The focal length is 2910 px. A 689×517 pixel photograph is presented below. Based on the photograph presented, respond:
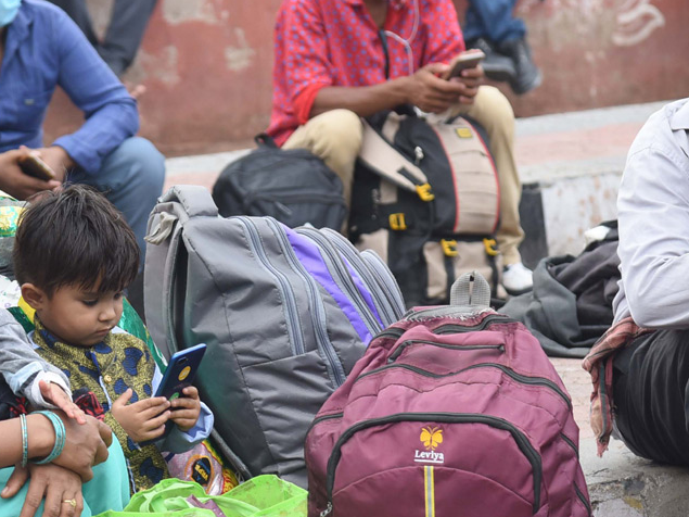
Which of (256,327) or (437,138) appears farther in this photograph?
(437,138)

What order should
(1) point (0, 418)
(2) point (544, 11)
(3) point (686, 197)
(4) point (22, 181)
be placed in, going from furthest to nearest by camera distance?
(2) point (544, 11), (4) point (22, 181), (3) point (686, 197), (1) point (0, 418)

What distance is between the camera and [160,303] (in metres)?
6.69

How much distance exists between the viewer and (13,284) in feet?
21.0

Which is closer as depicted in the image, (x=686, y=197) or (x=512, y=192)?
(x=686, y=197)

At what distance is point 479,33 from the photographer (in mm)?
13763

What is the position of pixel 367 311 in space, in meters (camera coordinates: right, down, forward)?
(0.05, 0.12, 6.79)

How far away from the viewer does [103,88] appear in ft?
31.5

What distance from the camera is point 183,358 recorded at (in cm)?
588

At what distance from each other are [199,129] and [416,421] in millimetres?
7961

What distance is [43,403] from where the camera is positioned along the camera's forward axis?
5095 mm

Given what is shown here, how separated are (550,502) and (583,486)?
9.8 inches

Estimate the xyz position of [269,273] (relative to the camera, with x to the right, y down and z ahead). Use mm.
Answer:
(-166, 32, 6449)

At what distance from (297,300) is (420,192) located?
123 inches

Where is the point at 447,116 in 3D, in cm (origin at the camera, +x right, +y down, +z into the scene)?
(36, -49, 1004)

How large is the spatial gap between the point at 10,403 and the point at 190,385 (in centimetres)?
92

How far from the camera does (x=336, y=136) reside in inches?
370

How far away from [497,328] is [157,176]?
12.1 feet

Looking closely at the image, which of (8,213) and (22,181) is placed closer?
(8,213)

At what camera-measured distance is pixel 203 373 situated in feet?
21.1

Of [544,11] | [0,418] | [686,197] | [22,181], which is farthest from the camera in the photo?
[544,11]

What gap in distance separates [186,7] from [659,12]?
333 cm

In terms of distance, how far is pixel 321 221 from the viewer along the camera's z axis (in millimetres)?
8977
